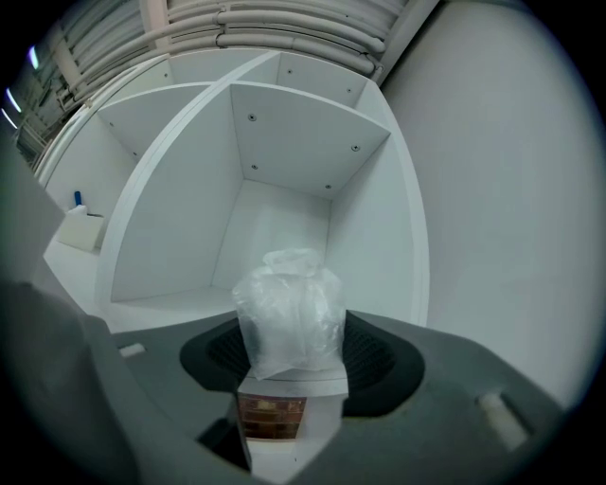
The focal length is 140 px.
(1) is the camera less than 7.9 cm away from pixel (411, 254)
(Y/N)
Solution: N
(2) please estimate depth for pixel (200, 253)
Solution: Roughly 21 cm.
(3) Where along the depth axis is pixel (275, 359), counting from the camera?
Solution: I'd estimate 7 cm.
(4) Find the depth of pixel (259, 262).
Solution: It's about 32 cm away.
